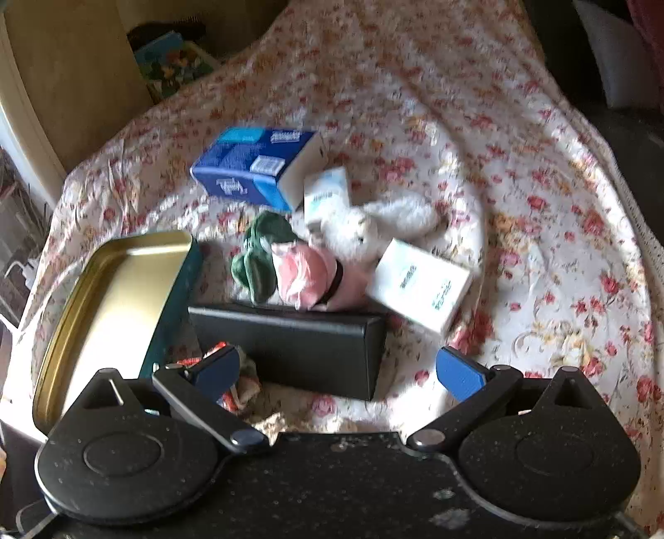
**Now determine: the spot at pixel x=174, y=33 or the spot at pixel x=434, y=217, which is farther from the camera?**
The spot at pixel x=174, y=33.

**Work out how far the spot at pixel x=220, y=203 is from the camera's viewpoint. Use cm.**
Approx. 39.3 centimeters.

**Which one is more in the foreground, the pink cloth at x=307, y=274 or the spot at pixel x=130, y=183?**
The pink cloth at x=307, y=274.

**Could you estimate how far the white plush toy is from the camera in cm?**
Approx. 26.5 centimeters.

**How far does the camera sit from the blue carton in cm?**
Approx. 32.3 centimeters.

